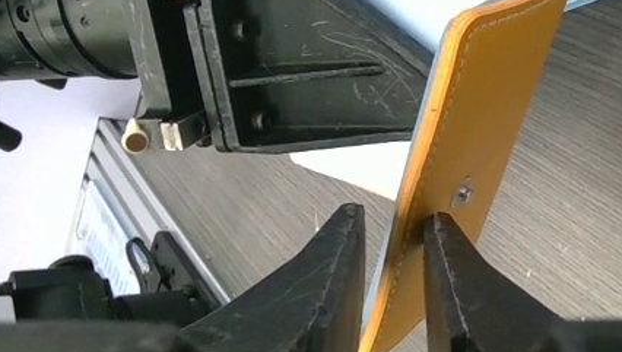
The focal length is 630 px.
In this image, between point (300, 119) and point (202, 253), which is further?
point (202, 253)

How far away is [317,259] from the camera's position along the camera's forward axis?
0.11 metres

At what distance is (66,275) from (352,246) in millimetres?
393

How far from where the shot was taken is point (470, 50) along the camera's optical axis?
119 millimetres

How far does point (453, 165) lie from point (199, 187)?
44.6 centimetres

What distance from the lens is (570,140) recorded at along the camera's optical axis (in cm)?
28.4

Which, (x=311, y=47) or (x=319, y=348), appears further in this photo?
(x=311, y=47)

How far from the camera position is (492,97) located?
0.13 m

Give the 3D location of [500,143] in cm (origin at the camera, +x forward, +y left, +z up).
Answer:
(14.9, -4.6, 0.8)

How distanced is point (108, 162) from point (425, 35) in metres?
0.59

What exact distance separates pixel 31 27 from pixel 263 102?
3.40 inches

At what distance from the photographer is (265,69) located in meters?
0.20

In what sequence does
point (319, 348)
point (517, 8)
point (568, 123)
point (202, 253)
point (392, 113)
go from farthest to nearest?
point (202, 253) → point (568, 123) → point (392, 113) → point (517, 8) → point (319, 348)

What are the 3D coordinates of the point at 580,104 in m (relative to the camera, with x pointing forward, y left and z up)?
(0.280, -0.126, 0.033)

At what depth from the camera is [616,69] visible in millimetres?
266

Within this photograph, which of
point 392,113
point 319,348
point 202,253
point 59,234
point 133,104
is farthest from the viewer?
point 59,234

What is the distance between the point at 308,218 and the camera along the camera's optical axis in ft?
1.45

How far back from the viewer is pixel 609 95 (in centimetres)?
26.8

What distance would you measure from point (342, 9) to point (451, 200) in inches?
2.85

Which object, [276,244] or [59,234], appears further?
[59,234]

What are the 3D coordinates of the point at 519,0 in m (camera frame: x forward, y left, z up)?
(0.124, -0.043, 0.036)

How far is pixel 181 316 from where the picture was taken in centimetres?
51.7

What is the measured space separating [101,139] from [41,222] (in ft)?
0.42
